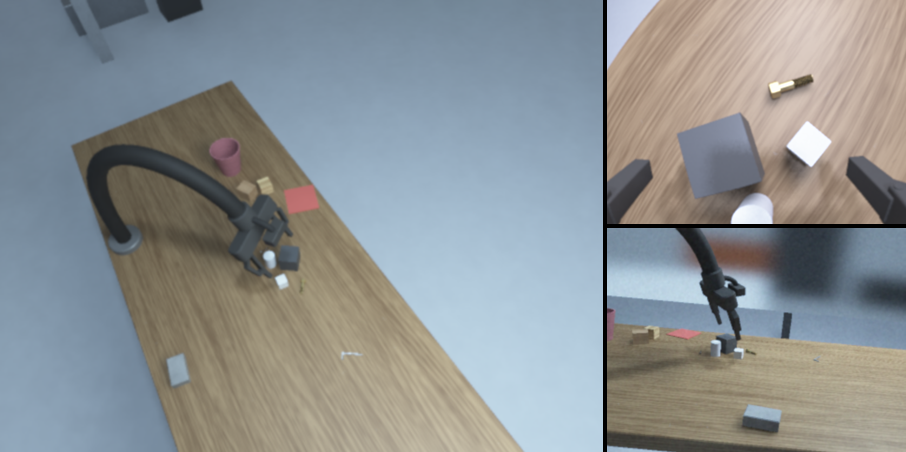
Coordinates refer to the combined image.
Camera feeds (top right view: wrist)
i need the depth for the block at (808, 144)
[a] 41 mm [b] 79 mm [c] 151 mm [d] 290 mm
c
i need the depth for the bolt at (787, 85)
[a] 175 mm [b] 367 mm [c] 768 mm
a
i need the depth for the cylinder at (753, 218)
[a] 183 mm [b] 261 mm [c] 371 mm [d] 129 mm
d
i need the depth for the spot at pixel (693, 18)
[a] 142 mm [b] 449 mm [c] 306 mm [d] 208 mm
d
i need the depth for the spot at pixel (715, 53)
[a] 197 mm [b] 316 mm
a
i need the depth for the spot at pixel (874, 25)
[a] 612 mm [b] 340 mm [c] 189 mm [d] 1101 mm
c
